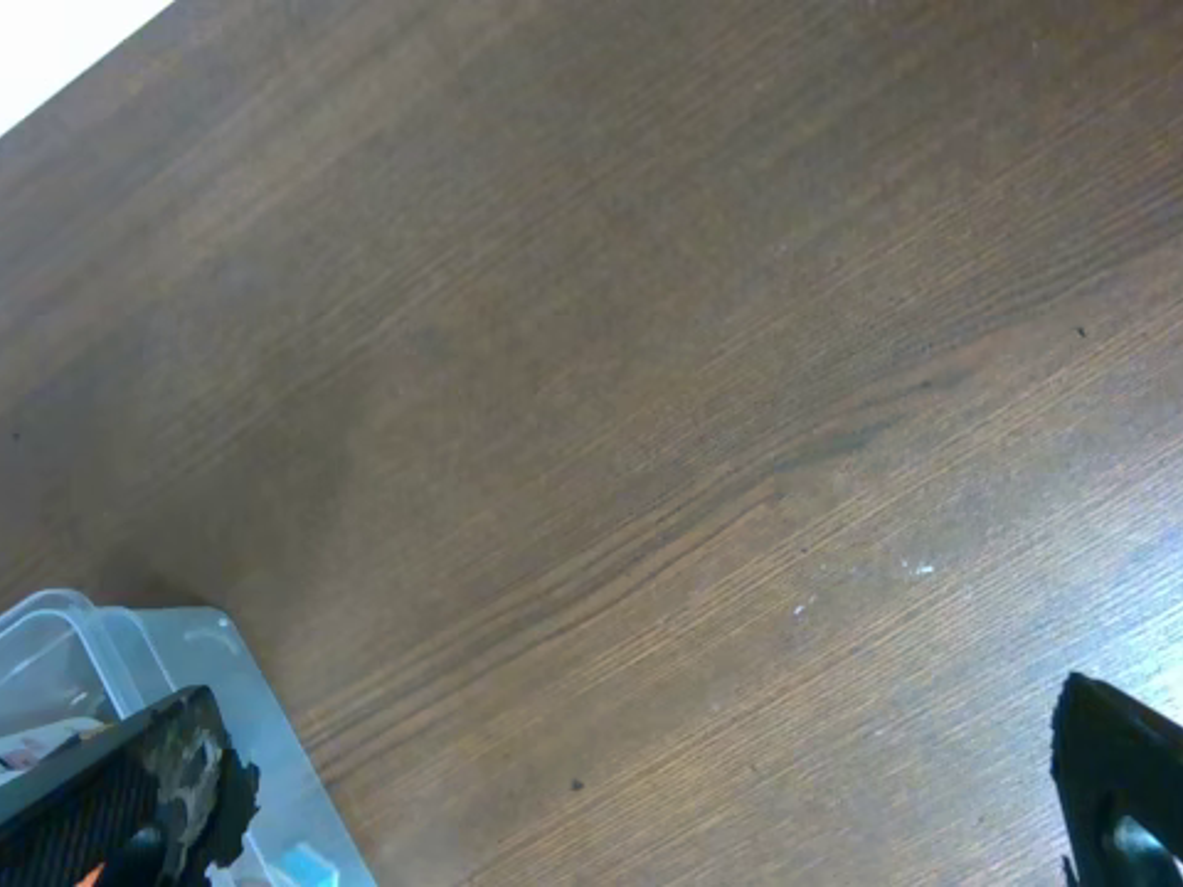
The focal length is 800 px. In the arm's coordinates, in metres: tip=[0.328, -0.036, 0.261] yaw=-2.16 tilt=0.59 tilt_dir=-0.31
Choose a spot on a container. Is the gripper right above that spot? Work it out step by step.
Container: pixel (70, 656)
Spot straight below the gripper: (720, 601)
Error right in the picture ≈ -0.262 m
Error up in the picture ≈ -0.022 m
Picture right, in the arm's axes = (cos(yaw), sin(yaw)) = (cos(-2.16), sin(-2.16)) = (-0.556, -0.831)
Picture up, in the arm's axes = (-sin(yaw), cos(yaw)) = (0.831, -0.556)
Move = error right · picture right + error up · picture up = -0.262 · (-0.556, -0.831) + (-0.022) · (0.831, -0.556) = (0.127, 0.230) m
Goal = tip + move = (0.328, -0.036) + (0.127, 0.230) = (0.455, 0.194) m
Length of the move = √(0.127² + 0.230²) = 0.263 m
Lined up (within 0.02 m)? 0.263 ≥ 0.02, so no
